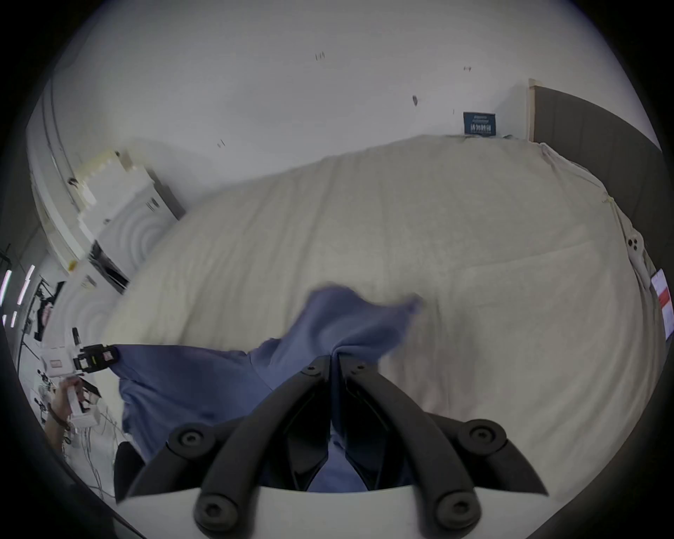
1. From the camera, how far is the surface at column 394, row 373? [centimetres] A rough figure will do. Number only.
20
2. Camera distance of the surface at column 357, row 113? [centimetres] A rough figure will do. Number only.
69
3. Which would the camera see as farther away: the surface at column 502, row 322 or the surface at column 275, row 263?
surface at column 275, row 263
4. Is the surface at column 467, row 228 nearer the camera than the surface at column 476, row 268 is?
Nope.
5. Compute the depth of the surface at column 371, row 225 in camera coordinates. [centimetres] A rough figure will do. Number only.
37
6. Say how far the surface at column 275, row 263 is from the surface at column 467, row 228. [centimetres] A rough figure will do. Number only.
36
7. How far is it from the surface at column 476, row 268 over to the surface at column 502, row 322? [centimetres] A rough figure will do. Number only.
9
